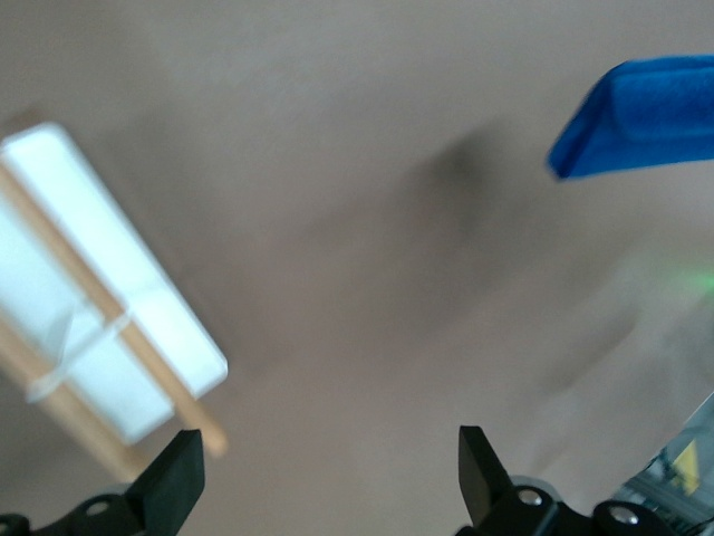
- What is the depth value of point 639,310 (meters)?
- 0.732 meters
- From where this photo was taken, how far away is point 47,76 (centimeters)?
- 30.4 centimeters
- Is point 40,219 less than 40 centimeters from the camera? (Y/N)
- Y
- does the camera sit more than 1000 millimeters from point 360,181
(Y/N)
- N
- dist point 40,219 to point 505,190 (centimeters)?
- 46.9 centimeters
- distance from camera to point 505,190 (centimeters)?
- 53.2 centimeters
